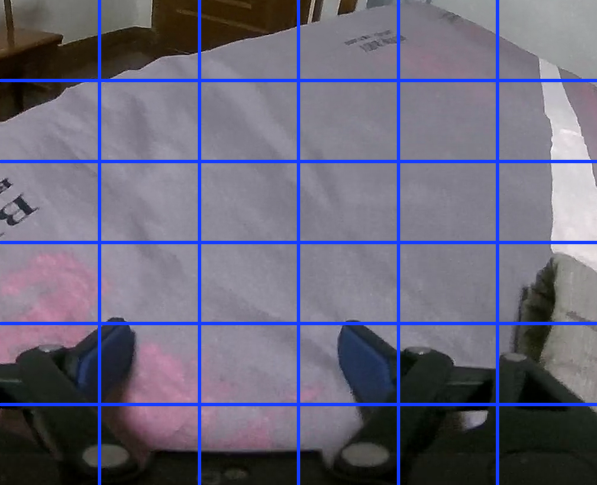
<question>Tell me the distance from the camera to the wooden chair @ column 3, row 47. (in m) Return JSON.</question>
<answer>{"value_m": 1.052}</answer>
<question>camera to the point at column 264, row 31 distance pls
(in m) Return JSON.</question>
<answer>{"value_m": 1.696}</answer>
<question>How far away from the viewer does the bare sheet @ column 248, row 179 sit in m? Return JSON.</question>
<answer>{"value_m": 0.230}</answer>
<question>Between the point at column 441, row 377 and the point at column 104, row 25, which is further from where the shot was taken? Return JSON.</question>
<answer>{"value": "point at column 104, row 25"}</answer>
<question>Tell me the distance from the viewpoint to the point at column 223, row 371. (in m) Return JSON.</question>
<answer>{"value_m": 0.143}</answer>
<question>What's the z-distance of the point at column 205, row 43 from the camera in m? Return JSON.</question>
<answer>{"value_m": 1.841}</answer>
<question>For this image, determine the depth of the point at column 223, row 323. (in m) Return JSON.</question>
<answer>{"value_m": 0.158}</answer>
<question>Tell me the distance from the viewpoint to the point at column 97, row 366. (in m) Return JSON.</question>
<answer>{"value_m": 0.105}</answer>
